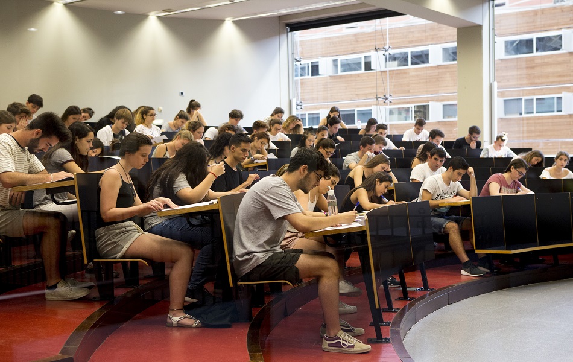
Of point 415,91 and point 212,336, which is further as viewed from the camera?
point 415,91

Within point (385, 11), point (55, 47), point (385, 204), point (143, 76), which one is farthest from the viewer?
point (385, 11)

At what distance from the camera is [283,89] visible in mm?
14102

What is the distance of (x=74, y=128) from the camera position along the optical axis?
3000mm

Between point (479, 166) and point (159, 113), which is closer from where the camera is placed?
point (479, 166)

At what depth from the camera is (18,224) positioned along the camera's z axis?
2.20m

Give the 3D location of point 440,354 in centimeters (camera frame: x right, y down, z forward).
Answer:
(83, 93, 327)

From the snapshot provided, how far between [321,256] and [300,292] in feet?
0.67

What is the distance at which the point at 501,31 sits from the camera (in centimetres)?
1084

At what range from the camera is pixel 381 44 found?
42.9 feet

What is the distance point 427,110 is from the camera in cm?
1257

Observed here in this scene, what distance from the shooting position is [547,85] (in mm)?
10672

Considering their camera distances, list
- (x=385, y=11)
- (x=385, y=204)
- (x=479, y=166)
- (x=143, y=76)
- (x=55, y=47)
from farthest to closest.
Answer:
(x=385, y=11) > (x=143, y=76) > (x=479, y=166) > (x=385, y=204) > (x=55, y=47)

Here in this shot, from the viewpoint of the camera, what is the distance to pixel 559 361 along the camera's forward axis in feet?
10.5

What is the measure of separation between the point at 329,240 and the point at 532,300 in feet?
7.00

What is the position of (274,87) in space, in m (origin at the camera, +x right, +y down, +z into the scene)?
(-0.28, -2.14, 13.88)

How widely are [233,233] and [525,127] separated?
9.38 metres

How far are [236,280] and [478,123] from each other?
878cm

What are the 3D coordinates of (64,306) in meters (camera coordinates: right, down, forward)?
(-0.86, 0.49, 2.35)

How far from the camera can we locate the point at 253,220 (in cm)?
296

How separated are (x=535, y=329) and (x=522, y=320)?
0.18 meters

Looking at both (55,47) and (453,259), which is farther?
(453,259)

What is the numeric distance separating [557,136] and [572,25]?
6.27 ft
